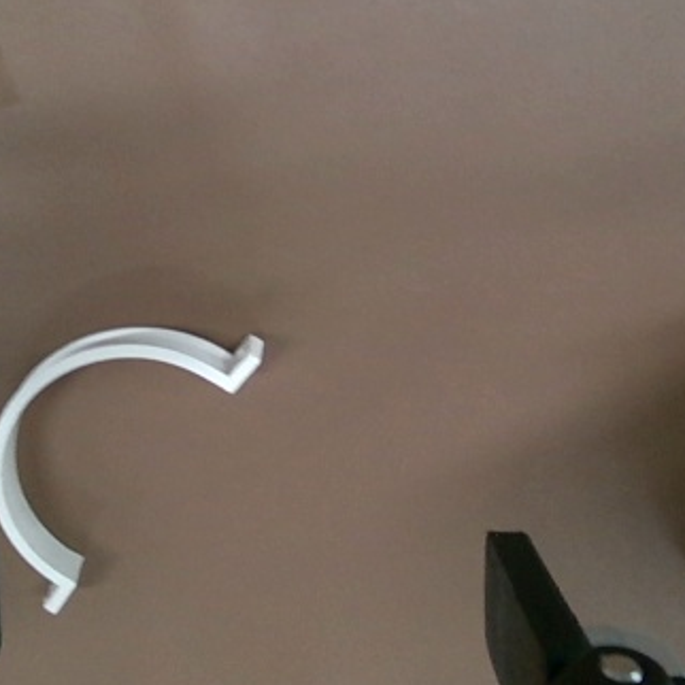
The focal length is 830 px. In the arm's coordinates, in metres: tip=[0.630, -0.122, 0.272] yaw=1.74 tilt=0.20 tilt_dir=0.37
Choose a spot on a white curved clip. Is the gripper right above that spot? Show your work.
White curved clip: at (228, 369)
Where the gripper would land: (255, 209)
Gap right in the image: about -0.016 m
Gap up in the image: about -0.082 m
Image right, in the arm's axes = (cos(yaw), sin(yaw)) = (cos(1.74), sin(1.74)) = (-0.168, 0.986)
Image up, in the arm's axes = (-sin(yaw), cos(yaw)) = (-0.986, -0.168)
Move = gap right * image right + gap up * image up = -0.016 * (-0.168, 0.986) + (-0.082) * (-0.986, -0.168) = (0.084, -0.002) m
Goal = tip + move = (0.630, -0.122) + (0.084, -0.002) = (0.714, -0.124) m
Distance to move = sqrt(0.084^2 + (-0.002)^2) = 0.084 m
Lined up (within 0.02 m)? 0.084 >= 0.02, so no
